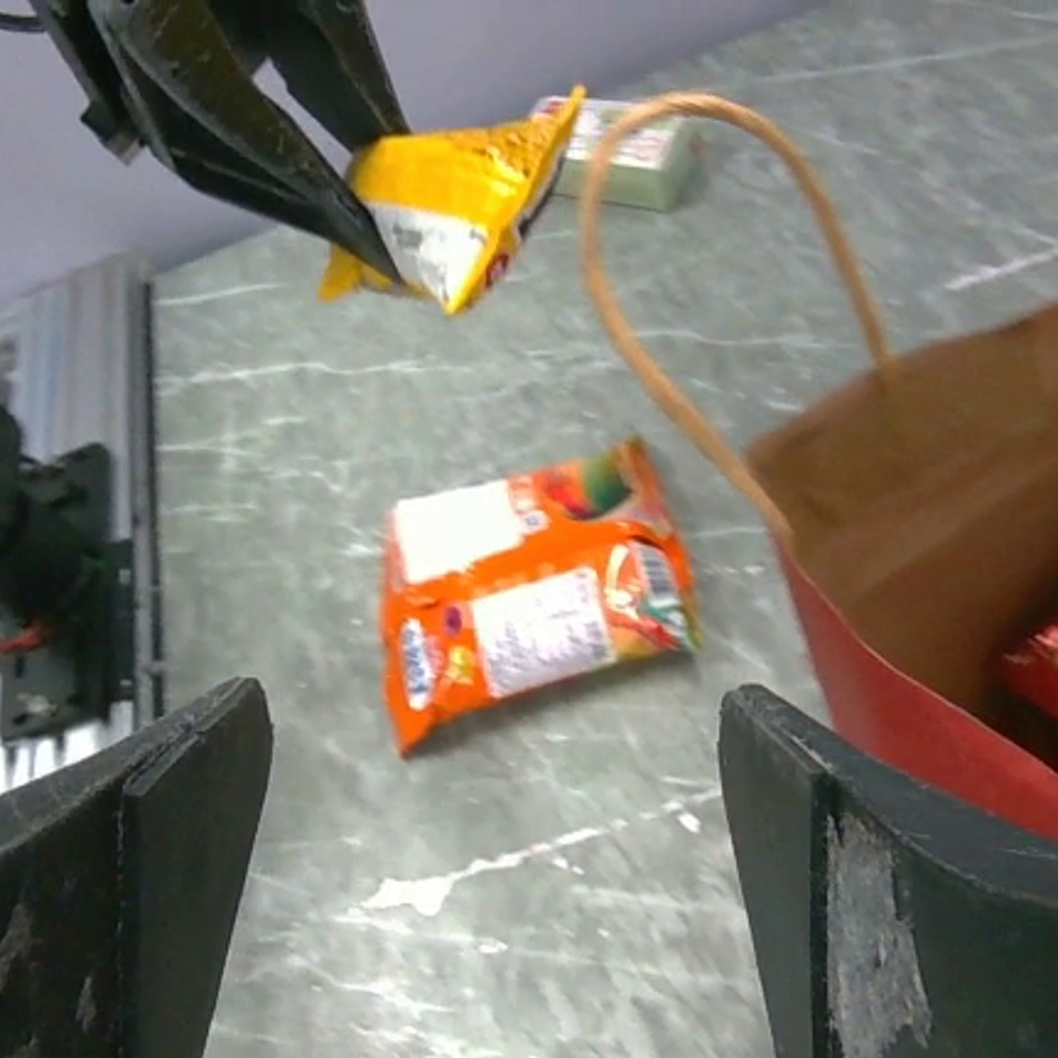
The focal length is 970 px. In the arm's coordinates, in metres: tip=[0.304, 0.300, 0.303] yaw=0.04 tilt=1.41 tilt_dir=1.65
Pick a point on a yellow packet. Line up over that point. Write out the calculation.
Yellow packet: pixel (455, 197)
Spot straight below the gripper: (714, 965)
Offset right in the picture ≈ -0.024 m
Offset up in the picture ≈ 0.151 m
Picture right, in the arm's axes = (cos(yaw), sin(yaw)) = (cos(0.04), sin(0.04)) = (0.999, 0.040)
Picture up, in the arm's axes = (-sin(yaw), cos(yaw)) = (-0.040, 0.999)
Move = offset right · picture right + offset up · picture up = -0.024 · (0.999, 0.040) + 0.151 · (-0.040, 0.999) = (-0.030, 0.150) m
Goal = tip + move = (0.304, 0.300) + (-0.030, 0.150) = (0.274, 0.450) m
Distance to move = √((-0.030)² + 0.150²) = 0.153 m
Lined up before moving (within 0.02 m)? 0.153 ≥ 0.02, so no
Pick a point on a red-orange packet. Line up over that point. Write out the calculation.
Red-orange packet: pixel (538, 578)
Spot straight below the gripper: (714, 965)
Offset right in the picture ≈ -0.064 m
Offset up in the picture ≈ 0.173 m
Picture right, in the arm's axes = (cos(yaw), sin(yaw)) = (cos(0.04), sin(0.04)) = (0.999, 0.040)
Picture up, in the arm's axes = (-sin(yaw), cos(yaw)) = (-0.040, 0.999)
Move = offset right · picture right + offset up · picture up = -0.064 · (0.999, 0.040) + 0.173 · (-0.040, 0.999) = (-0.071, 0.170) m
Goal = tip + move = (0.304, 0.300) + (-0.071, 0.170) = (0.233, 0.470) m
Distance to move = √((-0.071)² + 0.170²) = 0.184 m
Lined up before moving (within 0.02 m)? 0.184 ≥ 0.02, so no
